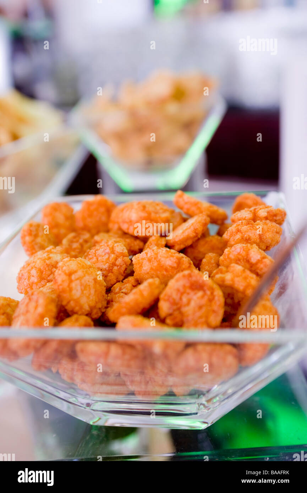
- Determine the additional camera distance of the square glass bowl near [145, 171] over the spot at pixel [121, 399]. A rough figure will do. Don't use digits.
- thirty-two centimetres
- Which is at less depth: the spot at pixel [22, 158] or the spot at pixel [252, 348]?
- the spot at pixel [252, 348]
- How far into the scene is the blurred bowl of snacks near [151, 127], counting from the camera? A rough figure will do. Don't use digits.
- sixty-nine centimetres
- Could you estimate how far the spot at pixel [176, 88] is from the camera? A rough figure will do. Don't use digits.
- seventy-four centimetres
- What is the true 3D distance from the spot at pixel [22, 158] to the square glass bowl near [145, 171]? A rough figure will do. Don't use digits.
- thirteen centimetres
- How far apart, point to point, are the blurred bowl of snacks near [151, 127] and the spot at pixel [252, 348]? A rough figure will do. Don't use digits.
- thirty-nine centimetres
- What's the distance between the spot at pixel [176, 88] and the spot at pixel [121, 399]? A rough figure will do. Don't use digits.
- forty-five centimetres
